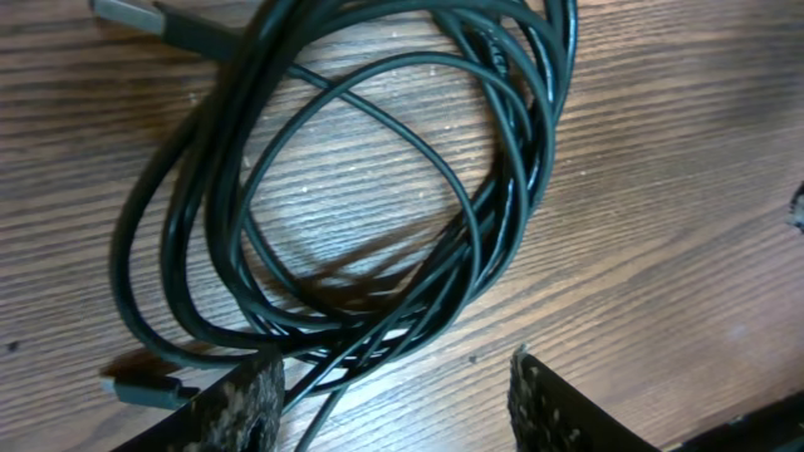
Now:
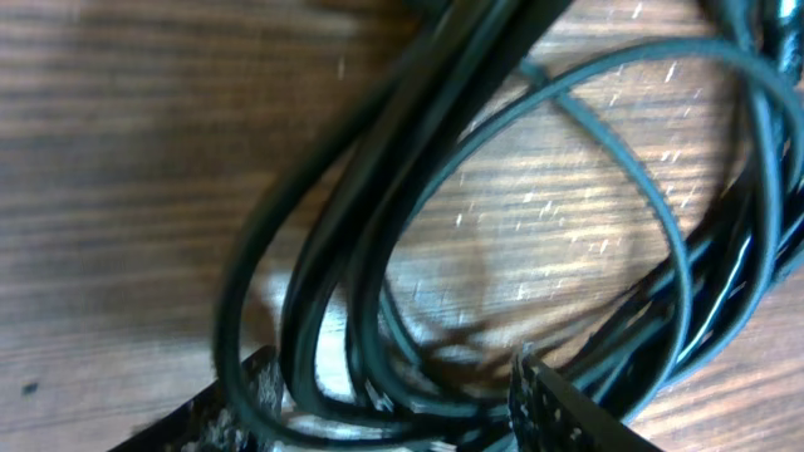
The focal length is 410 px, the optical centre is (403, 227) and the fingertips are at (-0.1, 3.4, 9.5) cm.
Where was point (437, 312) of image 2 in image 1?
[308, 255]
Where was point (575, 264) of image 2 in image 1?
[404, 209]
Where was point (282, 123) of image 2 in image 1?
[158, 138]
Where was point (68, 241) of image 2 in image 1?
[21, 235]
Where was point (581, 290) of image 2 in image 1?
[412, 228]
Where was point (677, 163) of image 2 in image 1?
[459, 132]
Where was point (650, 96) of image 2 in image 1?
[423, 87]
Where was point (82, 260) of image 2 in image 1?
[34, 248]
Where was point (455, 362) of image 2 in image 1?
[331, 288]
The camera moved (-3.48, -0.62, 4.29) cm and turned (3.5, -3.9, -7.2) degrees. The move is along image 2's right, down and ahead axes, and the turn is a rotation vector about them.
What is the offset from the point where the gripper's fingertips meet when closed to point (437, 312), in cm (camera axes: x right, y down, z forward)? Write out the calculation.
Match in image 1: (308, 255)
Lens distortion: small
With the camera's turn undone = (308, 255) rotated by (-3.5, 3.9, 7.2) degrees = (332, 269)
Shift in x = 332 - 437 = -105 px
Pixels from centre = 332 - 403 = -71 px
Depth = (focal length · move right - pixels from centre · move ahead) / shift = (410 · (-3.48) - (-71) · 4.29) / (-105) = (-1426.8 - (-304.59)) / (-105) = -1122.21 / (-105) = 10.7 cm
Right of the camera = (x - centre x) · depth / focal length = (437 - 403) · 10.7 / 410 = 0.9 cm
Down from the camera = (y - centre y) · depth / focal length = (312 - 227) · 10.7 / 410 = 2.2 cm
Offset = (right, down, depth) - fingertips = (0.9, 2.2, 10.7) - (-0.1, 3.4, 9.5) = (1.0, -1.2, 1.2) cm
Between the fingers? no
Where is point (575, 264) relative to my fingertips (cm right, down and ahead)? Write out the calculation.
Match in image 1: (404, 209)
Lens distortion: small
With the camera's turn undone = (404, 209) rotated by (-3.5, 3.9, 7.2) degrees = (433, 236)
Shift in x = 433 - 575 = -142 px
Pixels from centre = 433 - 403 = 30 px
Depth = (focal length · move right - pixels from centre · move ahead) / shift = (410 · (-3.48) - 30 · 4.29) / (-142) = (-1426.8 - 128.7) / (-142) = -1555.5 / (-142) = 11.0 cm
Right of the camera = (x - centre x) · depth / focal length = (575 - 403) · 11.0 / 410 = 4.6 cm
Down from the camera = (y - centre y) · depth / focal length = (264 - 227) · 11.0 / 410 = 1.0 cm
Offset = (right, down, depth) - fingertips = (4.6, 1.0, 11.0) - (-0.1, 3.4, 9.5) = (4.7, -2.4, 1.5) cm
Between the fingers? no
